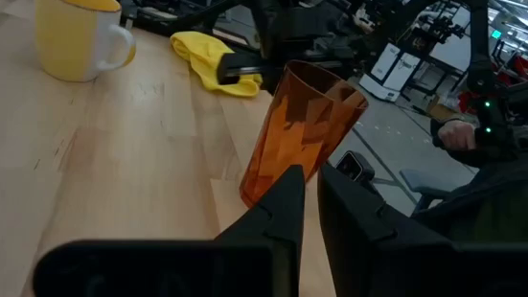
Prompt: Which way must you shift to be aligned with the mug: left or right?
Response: left

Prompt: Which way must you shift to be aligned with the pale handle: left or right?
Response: left

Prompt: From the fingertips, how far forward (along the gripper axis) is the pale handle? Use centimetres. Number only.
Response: 30.0

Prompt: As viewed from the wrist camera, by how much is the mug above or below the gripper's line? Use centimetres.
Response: 4.1 up

